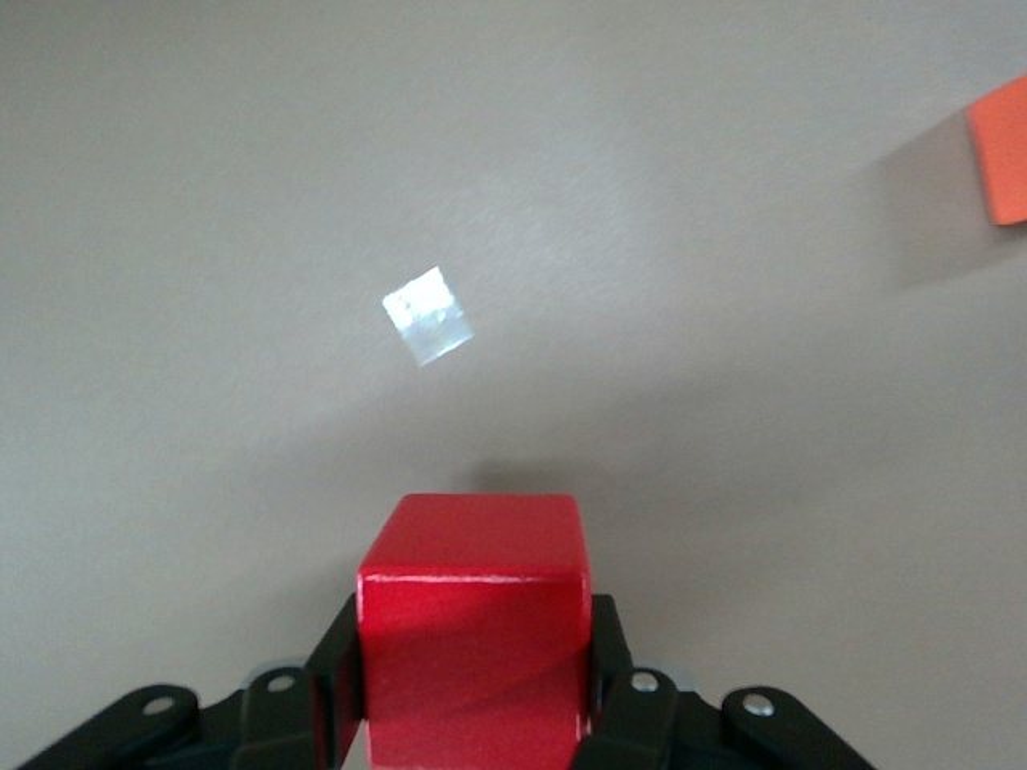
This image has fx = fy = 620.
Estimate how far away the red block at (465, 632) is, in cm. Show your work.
True size ≈ 4.9 cm
Edge pixels: (360, 632), (589, 632)
Size in pixels = 589 - 360 = 229 px
Depth = focal length * true size / size in pixels = 620 * 4.9 / 229 = 13.3 cm
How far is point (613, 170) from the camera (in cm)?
23.3
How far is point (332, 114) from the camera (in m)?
0.227
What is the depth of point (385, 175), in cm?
22.9
